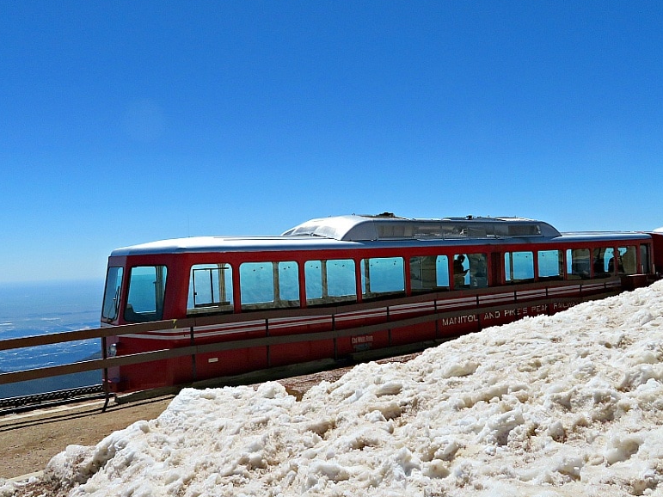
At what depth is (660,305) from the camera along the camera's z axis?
558 centimetres

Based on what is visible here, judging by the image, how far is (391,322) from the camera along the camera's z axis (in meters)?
13.3

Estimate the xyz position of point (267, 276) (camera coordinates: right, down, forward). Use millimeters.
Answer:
(-1432, 644, 12219)

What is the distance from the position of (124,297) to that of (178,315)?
136 cm

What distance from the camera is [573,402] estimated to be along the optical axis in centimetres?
389

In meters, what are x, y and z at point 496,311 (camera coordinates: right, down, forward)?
(4.91, 1.88, 15.31)

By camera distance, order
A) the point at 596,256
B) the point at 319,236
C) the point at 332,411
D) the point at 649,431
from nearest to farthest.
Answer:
the point at 649,431 < the point at 332,411 < the point at 319,236 < the point at 596,256

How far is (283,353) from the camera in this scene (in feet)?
38.7

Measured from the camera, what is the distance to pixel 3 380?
26.9 ft

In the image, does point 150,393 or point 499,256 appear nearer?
point 150,393

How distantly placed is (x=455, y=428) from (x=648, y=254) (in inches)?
829

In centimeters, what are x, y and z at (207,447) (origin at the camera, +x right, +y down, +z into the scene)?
(-105, 171, 464)

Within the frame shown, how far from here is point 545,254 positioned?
17401 millimetres

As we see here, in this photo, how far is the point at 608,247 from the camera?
19.3 metres

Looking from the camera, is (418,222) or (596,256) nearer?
(418,222)

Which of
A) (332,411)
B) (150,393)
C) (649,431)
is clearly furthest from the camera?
(150,393)

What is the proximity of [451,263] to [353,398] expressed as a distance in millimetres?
10687

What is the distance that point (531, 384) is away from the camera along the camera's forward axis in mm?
4373

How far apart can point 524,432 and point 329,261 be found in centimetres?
954

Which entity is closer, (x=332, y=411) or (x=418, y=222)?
(x=332, y=411)

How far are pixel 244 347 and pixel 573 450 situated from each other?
28.2 ft

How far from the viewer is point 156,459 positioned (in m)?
4.55

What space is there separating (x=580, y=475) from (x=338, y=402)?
8.07ft
